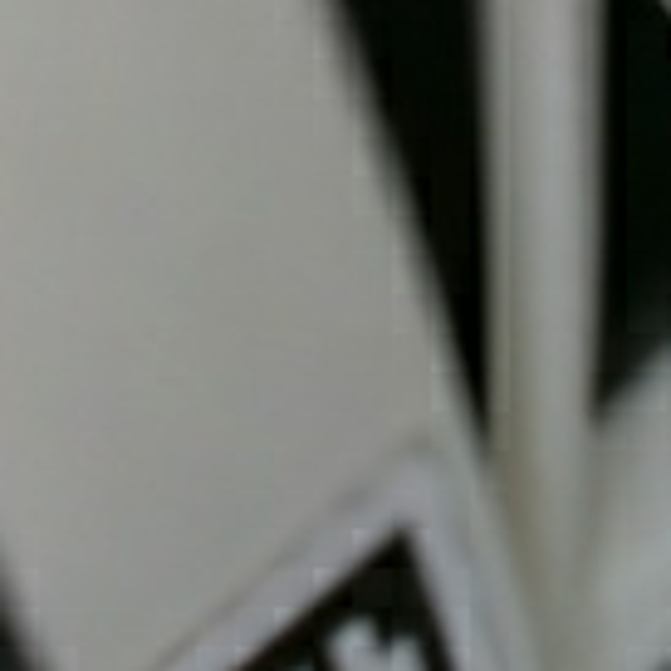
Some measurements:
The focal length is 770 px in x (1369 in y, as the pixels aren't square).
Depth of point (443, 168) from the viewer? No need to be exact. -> 0.08 meters
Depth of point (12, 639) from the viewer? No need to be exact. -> 0.09 meters
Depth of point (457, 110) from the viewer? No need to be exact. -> 0.08 meters
